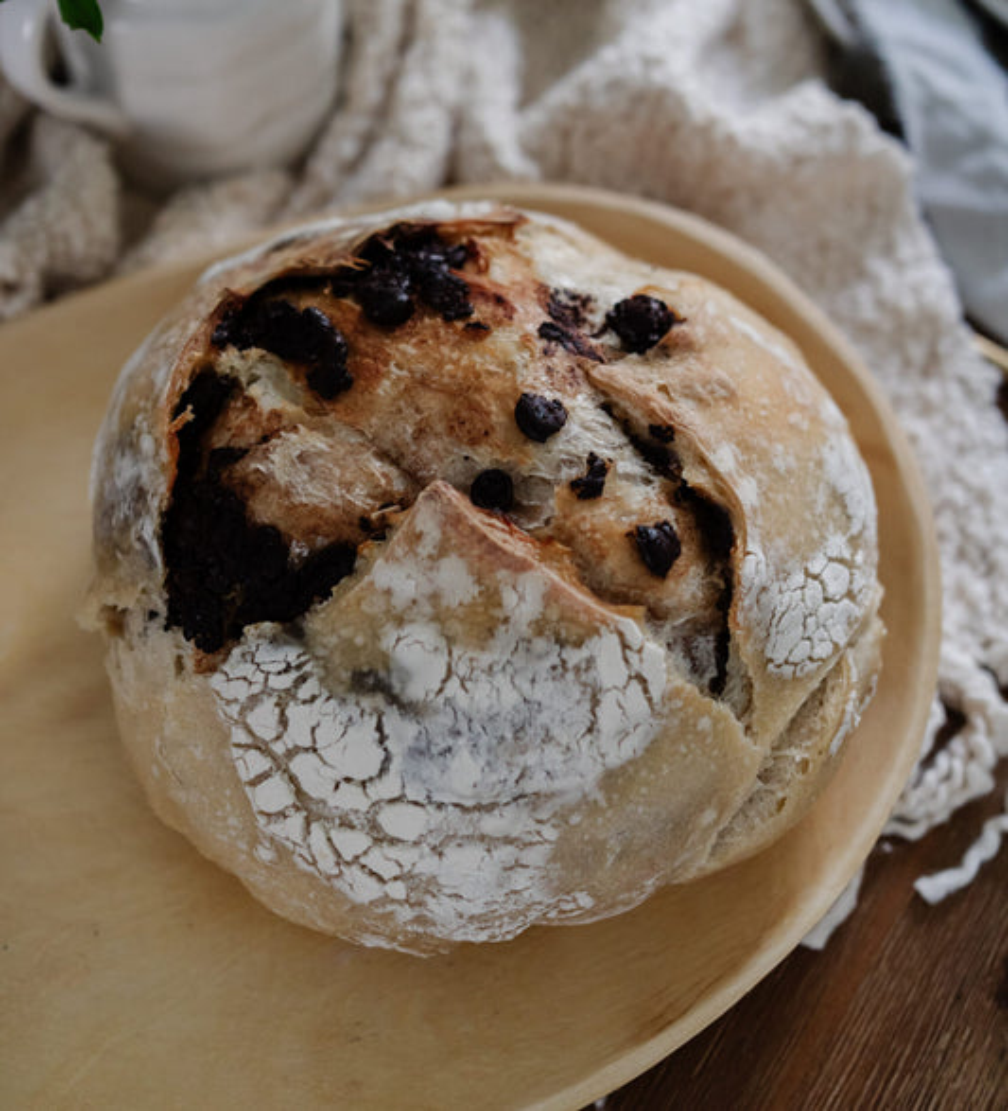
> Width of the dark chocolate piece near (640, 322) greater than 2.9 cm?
no
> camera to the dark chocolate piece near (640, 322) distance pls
43.2 cm
